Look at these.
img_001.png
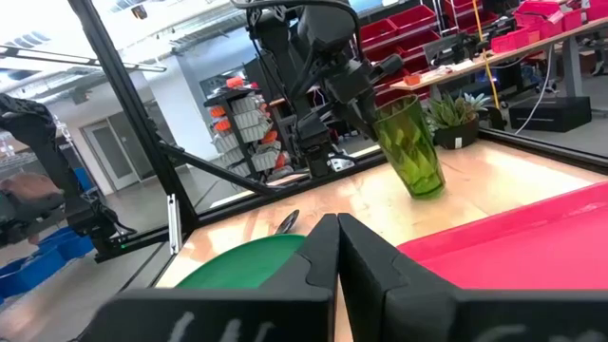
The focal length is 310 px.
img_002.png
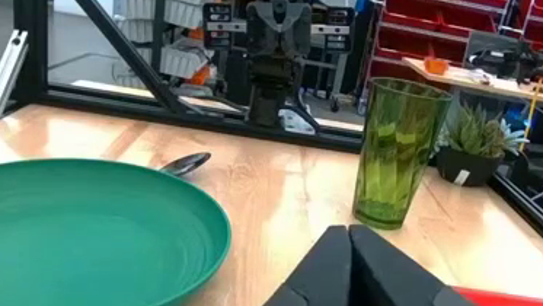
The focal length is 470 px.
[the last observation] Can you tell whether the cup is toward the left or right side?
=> Right
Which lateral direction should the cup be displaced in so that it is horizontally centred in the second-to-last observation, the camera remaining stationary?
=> Left
